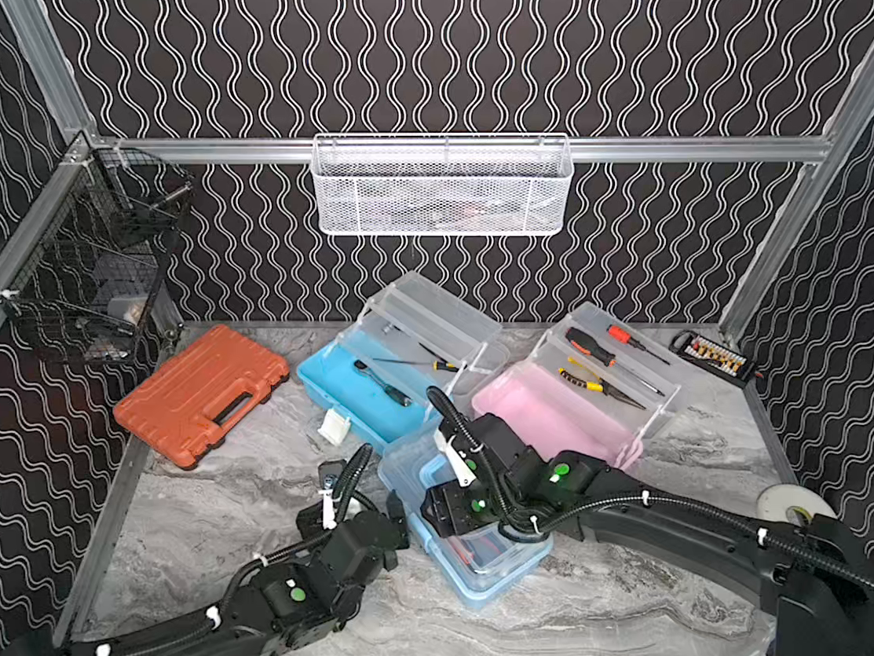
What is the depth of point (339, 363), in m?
1.12
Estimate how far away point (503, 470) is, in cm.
62.9
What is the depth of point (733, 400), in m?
1.11
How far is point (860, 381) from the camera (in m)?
0.89
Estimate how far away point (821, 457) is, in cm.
97.8
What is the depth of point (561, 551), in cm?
92.2
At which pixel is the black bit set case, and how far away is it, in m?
(722, 358), 1.148 m
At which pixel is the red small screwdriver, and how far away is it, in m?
(622, 335), 1.047 m
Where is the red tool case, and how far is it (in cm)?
(181, 411), 102.7 cm
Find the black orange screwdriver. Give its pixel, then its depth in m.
(586, 344), 1.023 m
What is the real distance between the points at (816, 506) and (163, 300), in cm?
124.6
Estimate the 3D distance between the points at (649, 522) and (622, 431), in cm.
48.4
